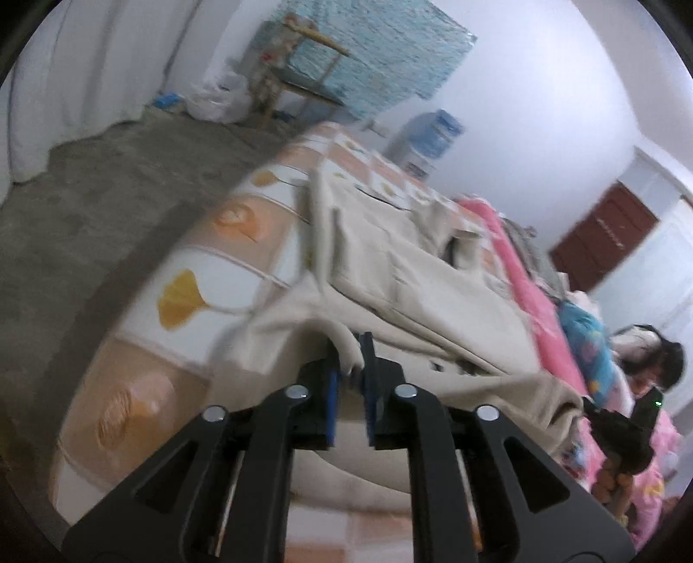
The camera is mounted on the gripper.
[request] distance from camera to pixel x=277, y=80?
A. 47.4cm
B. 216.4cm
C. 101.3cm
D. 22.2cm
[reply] C
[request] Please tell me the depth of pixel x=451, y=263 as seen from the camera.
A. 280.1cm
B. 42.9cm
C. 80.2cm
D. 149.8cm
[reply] B
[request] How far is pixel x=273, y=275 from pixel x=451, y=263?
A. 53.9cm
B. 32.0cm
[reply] B
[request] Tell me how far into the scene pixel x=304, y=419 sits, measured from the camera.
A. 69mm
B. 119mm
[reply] A
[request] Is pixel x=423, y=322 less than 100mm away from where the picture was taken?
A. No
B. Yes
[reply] A
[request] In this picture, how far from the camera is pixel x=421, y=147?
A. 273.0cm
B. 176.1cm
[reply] B
